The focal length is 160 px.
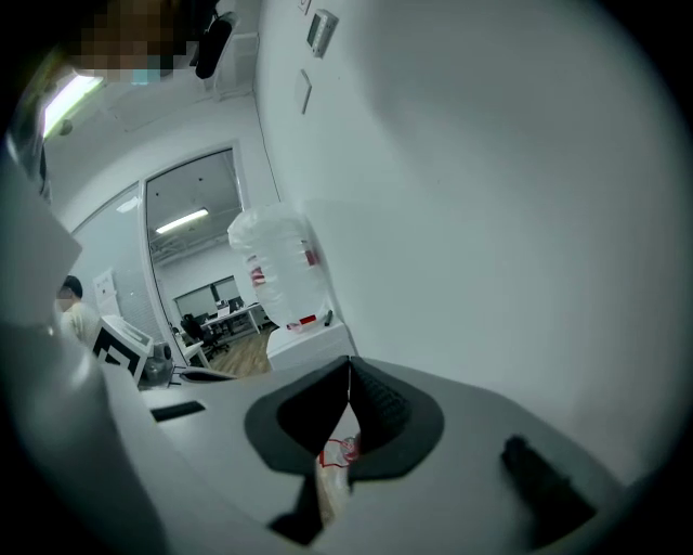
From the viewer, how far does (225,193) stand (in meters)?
2.999

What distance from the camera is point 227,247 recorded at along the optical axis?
3.877 meters

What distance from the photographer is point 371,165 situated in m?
0.189

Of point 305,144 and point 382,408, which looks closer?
point 382,408

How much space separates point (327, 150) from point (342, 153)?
6.5 cm

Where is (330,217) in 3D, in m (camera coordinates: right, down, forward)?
(-0.041, -0.144, 0.372)

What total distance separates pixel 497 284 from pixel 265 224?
56.2 centimetres

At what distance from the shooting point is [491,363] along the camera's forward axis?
12.5 cm

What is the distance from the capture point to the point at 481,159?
0.275 feet

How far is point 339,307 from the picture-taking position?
1.902 ft

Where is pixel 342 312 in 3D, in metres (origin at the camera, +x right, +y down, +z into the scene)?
(-0.018, 0.121, 0.564)

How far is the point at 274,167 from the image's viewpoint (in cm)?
86.8

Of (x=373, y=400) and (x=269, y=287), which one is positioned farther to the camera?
(x=269, y=287)

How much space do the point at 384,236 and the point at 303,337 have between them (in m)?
0.444

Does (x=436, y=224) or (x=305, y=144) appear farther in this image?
(x=305, y=144)

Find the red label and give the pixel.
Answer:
(342, 449)

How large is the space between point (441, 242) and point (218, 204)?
4.729 metres

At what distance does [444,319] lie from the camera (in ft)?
0.565
